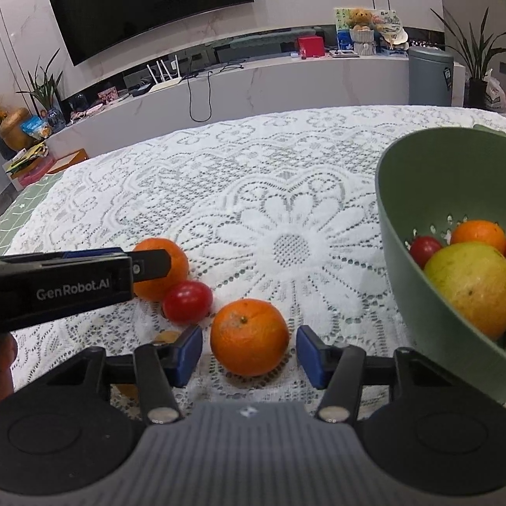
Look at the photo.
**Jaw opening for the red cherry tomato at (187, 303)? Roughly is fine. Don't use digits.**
three centimetres

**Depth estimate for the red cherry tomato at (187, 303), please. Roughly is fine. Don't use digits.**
nineteen centimetres

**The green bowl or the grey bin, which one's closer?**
the green bowl

